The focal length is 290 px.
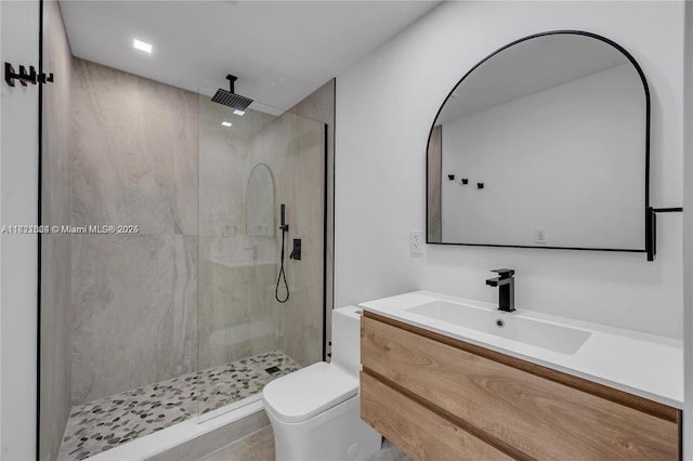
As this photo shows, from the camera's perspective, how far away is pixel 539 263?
1.20 metres

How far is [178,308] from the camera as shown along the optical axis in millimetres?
2430

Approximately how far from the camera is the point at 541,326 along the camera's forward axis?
43.4 inches

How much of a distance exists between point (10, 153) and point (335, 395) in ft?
5.09

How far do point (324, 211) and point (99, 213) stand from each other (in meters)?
1.64

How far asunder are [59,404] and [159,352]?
2.40 feet

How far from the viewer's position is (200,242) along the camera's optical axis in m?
2.02

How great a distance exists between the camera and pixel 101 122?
213 centimetres

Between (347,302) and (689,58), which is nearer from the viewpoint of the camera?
(689,58)

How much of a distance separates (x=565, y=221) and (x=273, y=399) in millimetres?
1525

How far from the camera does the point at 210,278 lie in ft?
6.86

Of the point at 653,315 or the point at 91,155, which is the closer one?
the point at 653,315

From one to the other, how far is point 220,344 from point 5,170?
1.60 meters

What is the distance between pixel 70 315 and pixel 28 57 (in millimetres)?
1705

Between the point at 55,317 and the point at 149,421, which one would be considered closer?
the point at 55,317

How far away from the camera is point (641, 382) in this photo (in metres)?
0.65

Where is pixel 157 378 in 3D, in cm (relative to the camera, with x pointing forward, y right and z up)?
(234, -150, -118)

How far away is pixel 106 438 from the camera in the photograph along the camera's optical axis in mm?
1749

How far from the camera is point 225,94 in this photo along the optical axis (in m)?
2.01

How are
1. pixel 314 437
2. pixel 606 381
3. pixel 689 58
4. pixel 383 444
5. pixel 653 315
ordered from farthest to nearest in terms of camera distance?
pixel 383 444 → pixel 314 437 → pixel 653 315 → pixel 606 381 → pixel 689 58

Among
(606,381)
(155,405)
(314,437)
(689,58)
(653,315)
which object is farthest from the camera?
(155,405)

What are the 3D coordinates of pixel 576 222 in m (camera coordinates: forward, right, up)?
(1.11, 0.87, 0.03)

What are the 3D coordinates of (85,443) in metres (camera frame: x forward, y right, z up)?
(1.73, -1.54, -1.25)
